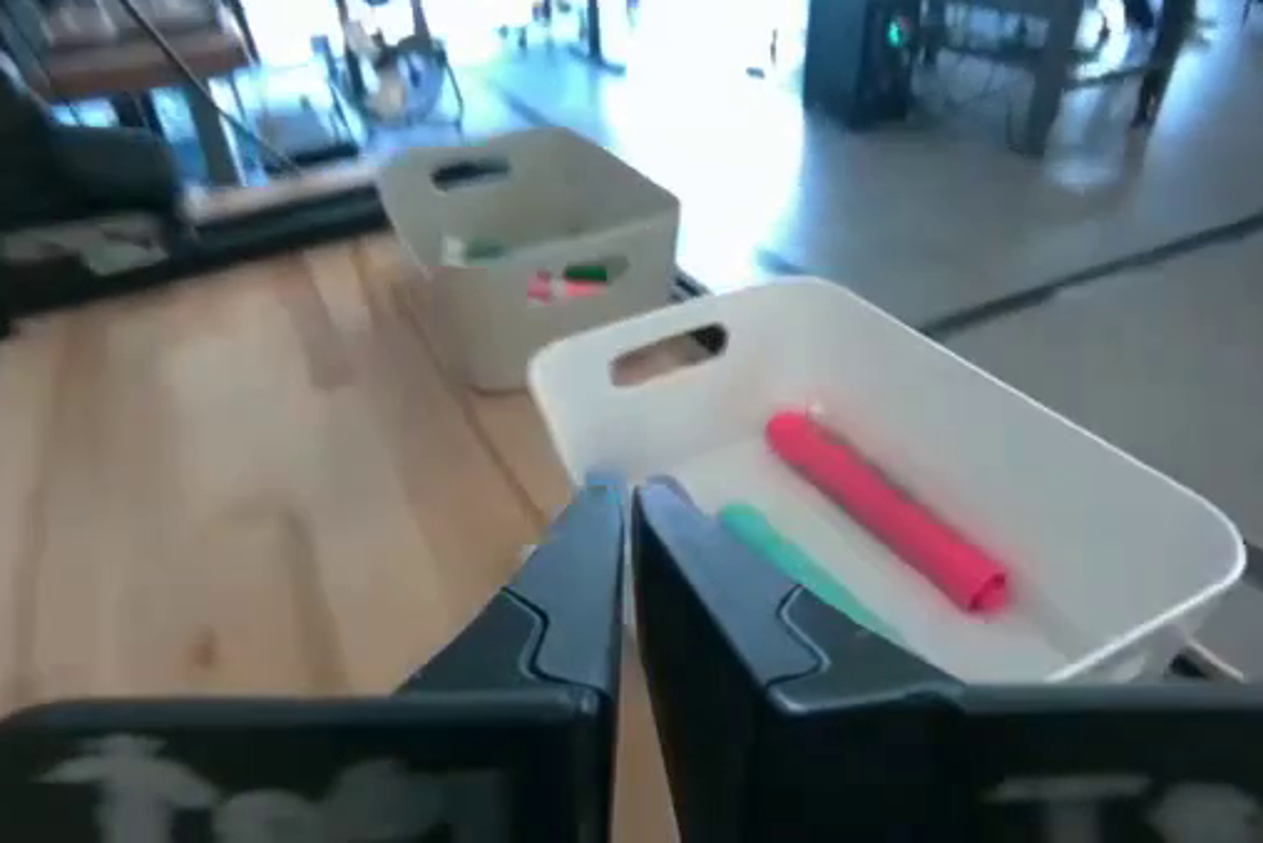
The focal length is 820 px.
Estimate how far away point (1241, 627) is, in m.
1.179
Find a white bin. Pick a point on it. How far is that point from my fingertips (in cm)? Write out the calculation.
Where the fingertips would meet: pixel (641, 528), depth ~ 10.9 cm
White bin: pixel (1117, 545), depth ~ 23.8 cm
Ahead = object depth - fingertip depth = 23.8 - 10.9 = 12.9 cm
Right of the fingertips ~ 15.4 cm
Down from the fingertips ~ 2.8 cm
Distance = sqrt(ahead**2 + right**2 + down**2) = sqrt(12.9**2 + 15.4**2 + 2.8**2) = 20.3 cm
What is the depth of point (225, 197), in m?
0.691
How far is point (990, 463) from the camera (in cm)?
27.9
